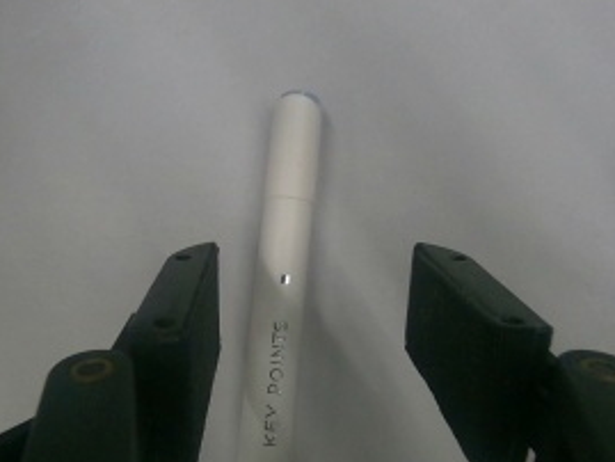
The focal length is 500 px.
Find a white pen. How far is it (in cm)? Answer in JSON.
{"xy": [280, 316], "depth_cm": 11.8}
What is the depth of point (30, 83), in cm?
14.1
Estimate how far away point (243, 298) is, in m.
0.130
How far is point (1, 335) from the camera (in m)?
0.131
